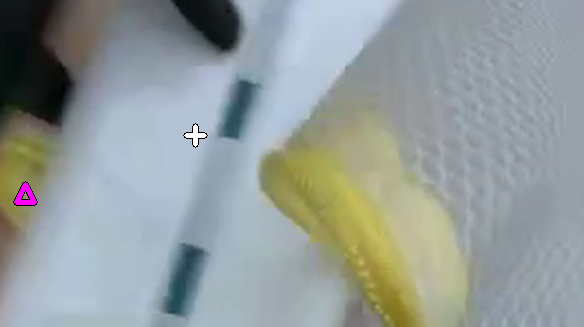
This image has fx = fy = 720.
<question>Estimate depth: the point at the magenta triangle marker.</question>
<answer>About 21.9cm.</answer>
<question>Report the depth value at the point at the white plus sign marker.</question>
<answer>About 19.9cm.</answer>
